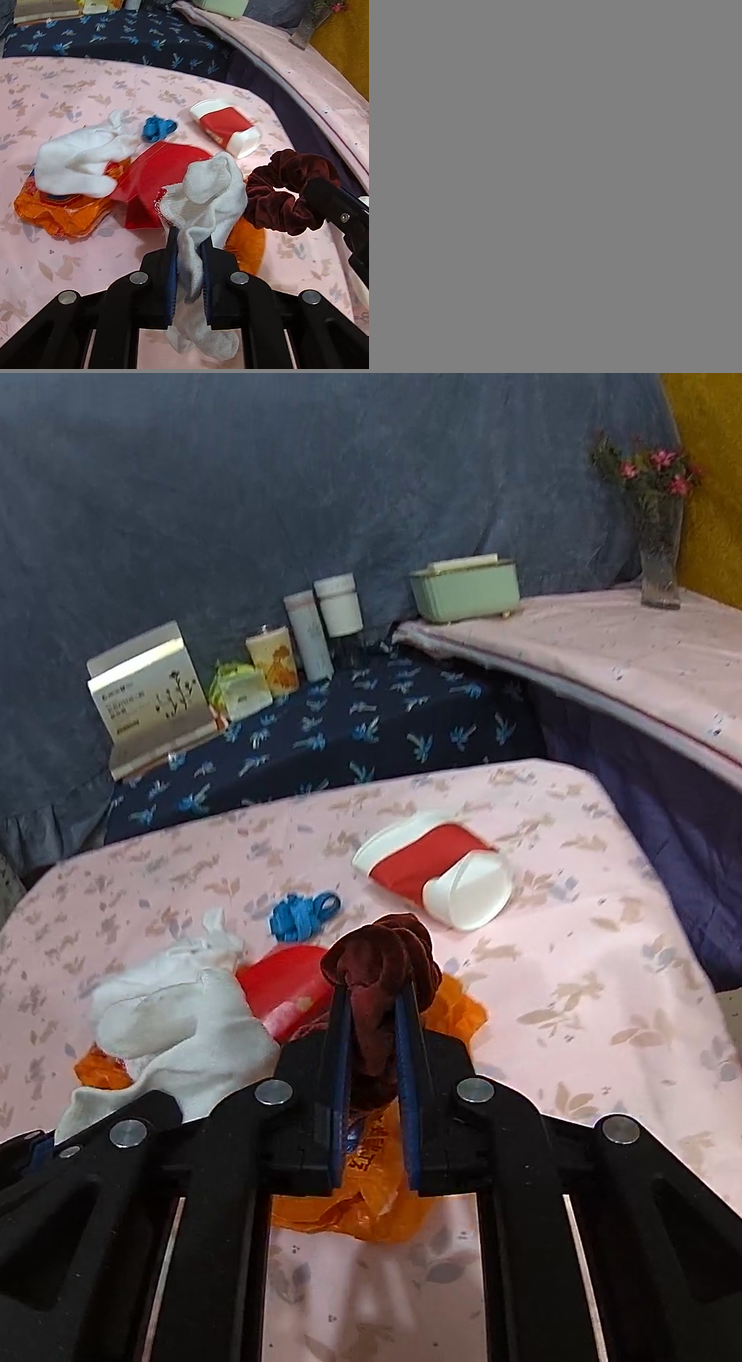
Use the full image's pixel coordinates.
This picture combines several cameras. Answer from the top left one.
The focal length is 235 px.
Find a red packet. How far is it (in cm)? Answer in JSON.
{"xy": [158, 175], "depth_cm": 19.3}
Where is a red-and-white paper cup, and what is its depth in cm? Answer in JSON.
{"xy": [226, 126], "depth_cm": 29.6}
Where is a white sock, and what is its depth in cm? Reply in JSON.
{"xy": [210, 190], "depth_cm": 12.4}
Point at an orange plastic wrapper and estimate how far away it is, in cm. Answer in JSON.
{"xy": [62, 210], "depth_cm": 17.2}
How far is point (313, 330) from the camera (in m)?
0.049
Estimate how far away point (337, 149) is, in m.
0.445
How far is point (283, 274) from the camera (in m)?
0.226
